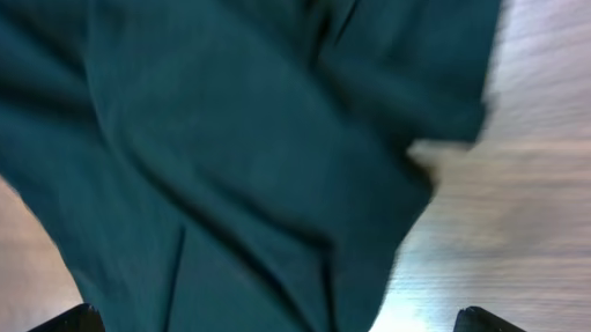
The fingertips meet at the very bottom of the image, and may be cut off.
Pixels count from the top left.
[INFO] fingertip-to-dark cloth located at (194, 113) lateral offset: Left by 6.8 centimeters
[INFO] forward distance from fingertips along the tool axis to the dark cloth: 22.7 centimeters
